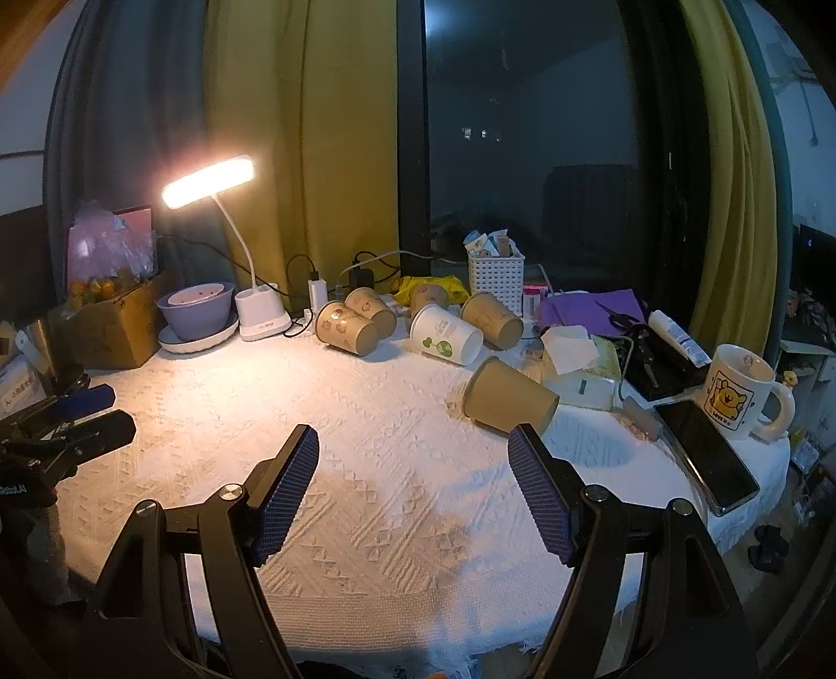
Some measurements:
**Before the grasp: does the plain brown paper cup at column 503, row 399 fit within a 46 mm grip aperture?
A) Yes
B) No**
B)

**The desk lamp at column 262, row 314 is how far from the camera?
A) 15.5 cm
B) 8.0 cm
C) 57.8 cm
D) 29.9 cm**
C)

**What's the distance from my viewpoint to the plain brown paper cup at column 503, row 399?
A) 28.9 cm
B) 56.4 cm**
A)

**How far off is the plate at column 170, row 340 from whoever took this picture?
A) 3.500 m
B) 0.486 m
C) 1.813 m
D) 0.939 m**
B)

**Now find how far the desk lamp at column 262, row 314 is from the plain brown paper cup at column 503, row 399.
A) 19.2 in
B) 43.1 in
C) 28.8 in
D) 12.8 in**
A)

